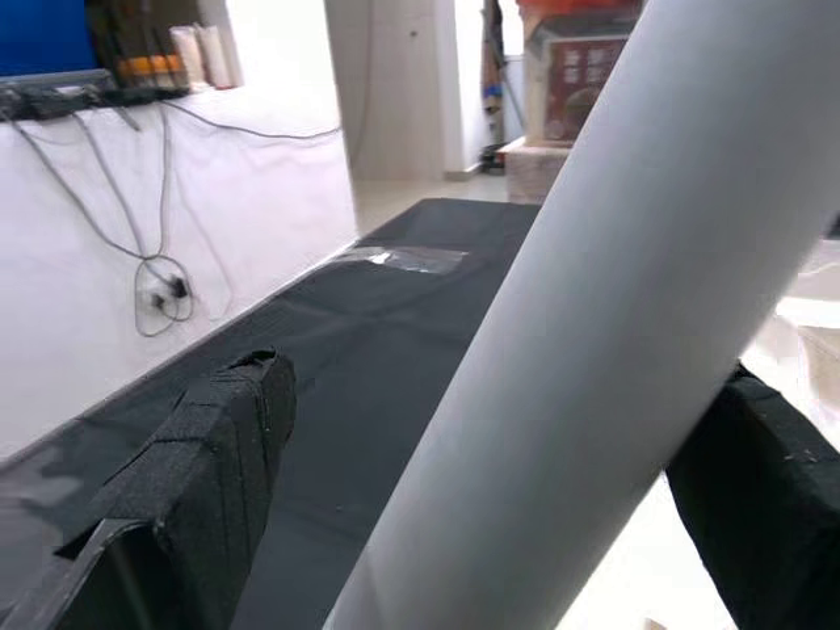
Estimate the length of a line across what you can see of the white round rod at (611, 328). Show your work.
Physical size ≈ 3.3 cm
Opposite edges: (510, 275), (719, 385)
Apparent size = √((719 − 510)² + (385 − 275)²) = 236 px
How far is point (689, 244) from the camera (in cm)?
6.8
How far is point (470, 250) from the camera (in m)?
0.608
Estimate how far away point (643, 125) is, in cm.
7.1
